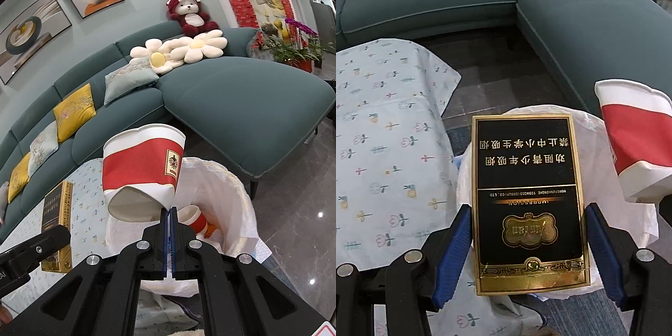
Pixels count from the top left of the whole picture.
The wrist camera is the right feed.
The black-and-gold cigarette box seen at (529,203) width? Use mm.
Around 55 mm.
